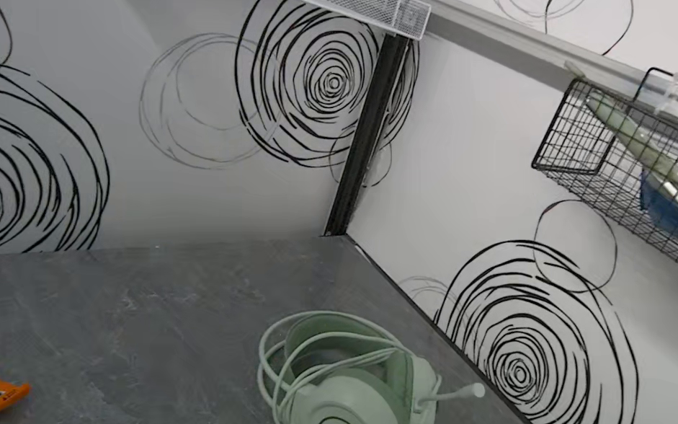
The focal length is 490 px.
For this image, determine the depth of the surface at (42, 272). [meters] About 0.603 meters.
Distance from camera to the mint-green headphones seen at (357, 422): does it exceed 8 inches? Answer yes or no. Yes.
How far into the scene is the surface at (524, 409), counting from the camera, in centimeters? About 65.5 centimeters.
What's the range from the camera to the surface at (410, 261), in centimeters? About 84.0 centimeters.
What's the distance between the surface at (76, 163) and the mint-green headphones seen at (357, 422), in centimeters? About 48.6 centimeters.
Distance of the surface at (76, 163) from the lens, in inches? About 26.6 inches.
